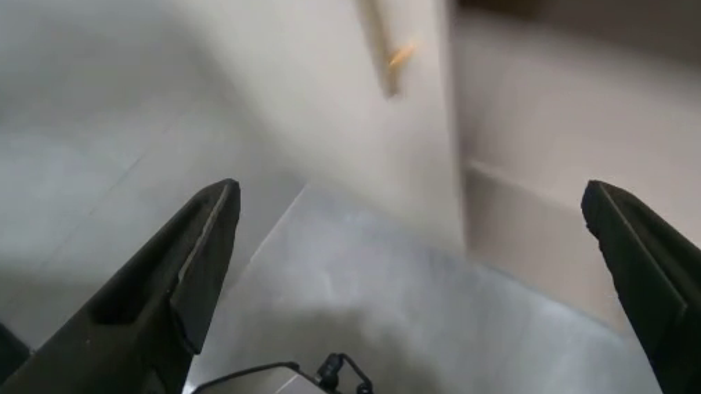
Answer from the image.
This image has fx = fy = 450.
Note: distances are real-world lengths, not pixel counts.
How far is the point at (40, 76) away from the point at (383, 242)? -> 63.4cm
Of the point at (383, 242) and the point at (40, 76), which lies nearer to the camera? -> the point at (40, 76)
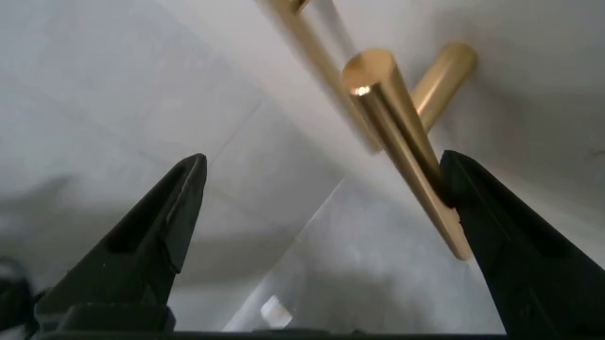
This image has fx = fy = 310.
How far is the point at (314, 196) away from the point at (106, 214)? -> 50.2cm
Of the point at (80, 246) and the point at (294, 252), which lies nearer to the camera? -> the point at (80, 246)
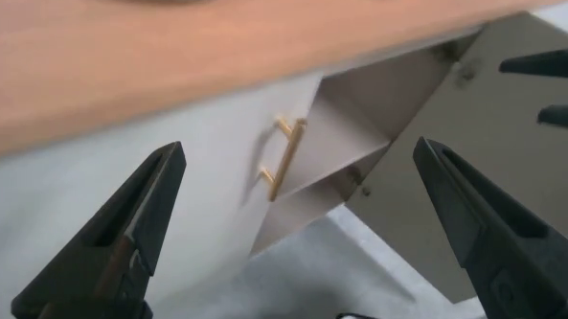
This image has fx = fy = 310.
How far is the point at (225, 287) away from the point at (219, 262)? -> 22.0cm
Of the point at (204, 264) and the point at (225, 287), which lies nearer to the camera? -> the point at (204, 264)
